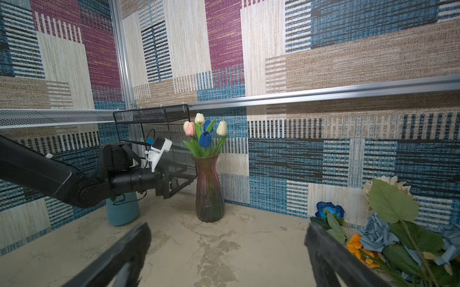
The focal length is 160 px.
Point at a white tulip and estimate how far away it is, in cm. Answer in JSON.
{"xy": [221, 130], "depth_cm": 50.7}
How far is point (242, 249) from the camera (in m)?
0.43
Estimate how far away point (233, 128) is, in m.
0.65
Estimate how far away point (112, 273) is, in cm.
6.6
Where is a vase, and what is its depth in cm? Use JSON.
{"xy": [209, 200], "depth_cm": 54.9}
